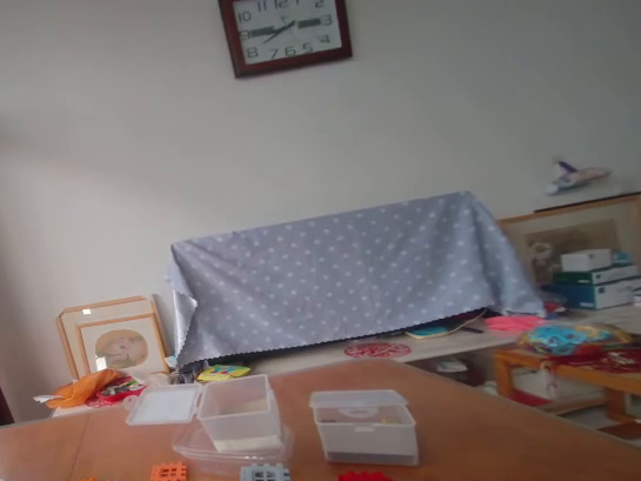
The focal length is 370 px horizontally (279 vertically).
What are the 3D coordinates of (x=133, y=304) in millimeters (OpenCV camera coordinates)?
(-801, 356, 1541)

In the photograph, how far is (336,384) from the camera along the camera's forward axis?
2.758 feet

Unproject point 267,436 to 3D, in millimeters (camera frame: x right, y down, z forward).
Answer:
(-54, 348, 474)

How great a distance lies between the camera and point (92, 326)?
1471mm

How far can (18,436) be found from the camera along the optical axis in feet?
1.866

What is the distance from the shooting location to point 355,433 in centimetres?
51.8

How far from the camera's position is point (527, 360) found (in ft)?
5.707

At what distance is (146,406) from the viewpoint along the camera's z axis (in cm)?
48.6

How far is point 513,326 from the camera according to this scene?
190.0cm

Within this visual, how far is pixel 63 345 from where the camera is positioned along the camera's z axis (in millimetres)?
1424

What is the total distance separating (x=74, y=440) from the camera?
0.553 metres
